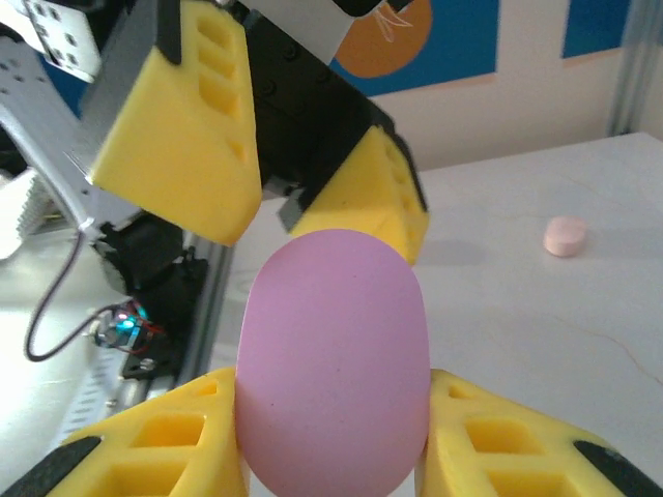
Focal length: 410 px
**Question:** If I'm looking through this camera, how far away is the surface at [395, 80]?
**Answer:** 67.2cm

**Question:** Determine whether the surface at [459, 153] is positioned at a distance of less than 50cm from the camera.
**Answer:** No

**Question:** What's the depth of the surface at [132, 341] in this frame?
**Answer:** 48.5cm

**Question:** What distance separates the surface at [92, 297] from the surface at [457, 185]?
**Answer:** 58.0cm

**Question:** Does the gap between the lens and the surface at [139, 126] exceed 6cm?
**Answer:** Yes

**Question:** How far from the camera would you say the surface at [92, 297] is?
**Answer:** 58.6cm

